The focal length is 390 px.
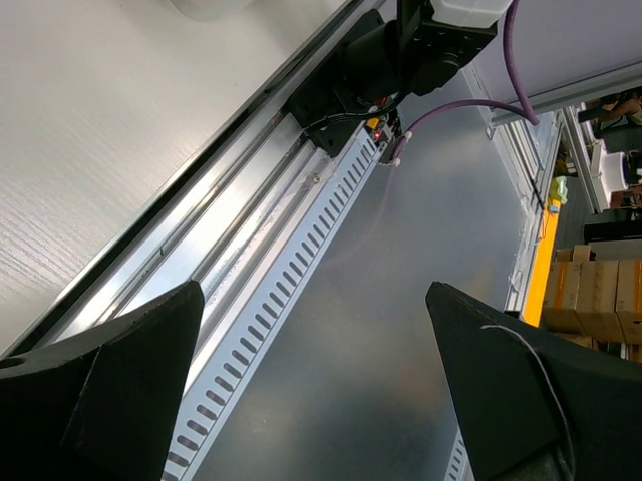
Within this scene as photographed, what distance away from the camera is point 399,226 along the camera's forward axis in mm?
456

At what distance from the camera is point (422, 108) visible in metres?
0.514

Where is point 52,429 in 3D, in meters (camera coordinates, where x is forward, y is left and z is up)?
(0.066, 0.046, -0.031)

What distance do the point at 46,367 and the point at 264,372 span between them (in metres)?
0.251

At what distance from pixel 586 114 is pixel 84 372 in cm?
128.3

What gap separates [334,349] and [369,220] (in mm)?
139

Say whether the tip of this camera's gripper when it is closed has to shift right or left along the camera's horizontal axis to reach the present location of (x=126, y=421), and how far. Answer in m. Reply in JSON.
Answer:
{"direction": "left", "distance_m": 0.044}

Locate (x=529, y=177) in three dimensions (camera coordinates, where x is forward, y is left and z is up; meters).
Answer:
(0.792, -0.421, 0.135)

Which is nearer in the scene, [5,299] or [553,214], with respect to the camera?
[5,299]

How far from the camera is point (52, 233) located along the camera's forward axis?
0.717 feet

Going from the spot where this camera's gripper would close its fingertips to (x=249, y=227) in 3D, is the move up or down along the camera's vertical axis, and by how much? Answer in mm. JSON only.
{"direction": "up", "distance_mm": 32}

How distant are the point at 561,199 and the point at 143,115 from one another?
251.2 cm

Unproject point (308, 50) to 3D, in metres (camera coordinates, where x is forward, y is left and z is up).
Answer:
(0.378, 0.014, 0.188)

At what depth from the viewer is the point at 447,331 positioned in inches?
5.18

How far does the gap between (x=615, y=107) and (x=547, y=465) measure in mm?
1219

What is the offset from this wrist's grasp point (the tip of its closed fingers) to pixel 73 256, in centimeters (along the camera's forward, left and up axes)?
(7.6, 14.3, 1.2)

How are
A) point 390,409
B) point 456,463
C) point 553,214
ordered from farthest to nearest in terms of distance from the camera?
point 553,214, point 456,463, point 390,409

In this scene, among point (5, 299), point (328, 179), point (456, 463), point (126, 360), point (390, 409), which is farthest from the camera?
point (456, 463)

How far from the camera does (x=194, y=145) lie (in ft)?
0.933

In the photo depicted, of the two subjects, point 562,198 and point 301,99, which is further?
point 562,198

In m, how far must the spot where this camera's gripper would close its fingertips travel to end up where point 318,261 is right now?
0.211

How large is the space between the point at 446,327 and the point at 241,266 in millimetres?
201

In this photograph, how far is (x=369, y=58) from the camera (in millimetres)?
359

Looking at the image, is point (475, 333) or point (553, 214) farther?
point (553, 214)

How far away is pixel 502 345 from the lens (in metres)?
0.093

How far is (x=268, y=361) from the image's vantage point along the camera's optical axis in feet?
1.025

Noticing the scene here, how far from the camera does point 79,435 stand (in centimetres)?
7.3
